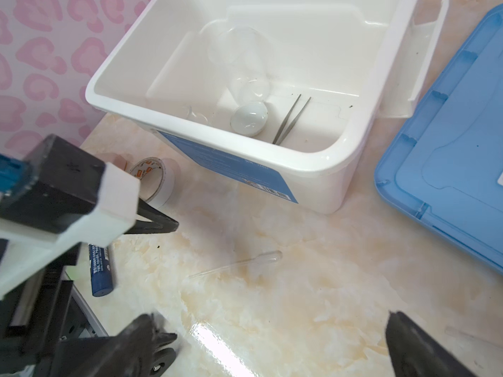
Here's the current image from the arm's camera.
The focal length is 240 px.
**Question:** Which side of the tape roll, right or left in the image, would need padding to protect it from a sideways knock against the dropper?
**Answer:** right

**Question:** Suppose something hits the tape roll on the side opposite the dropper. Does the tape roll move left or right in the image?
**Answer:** right

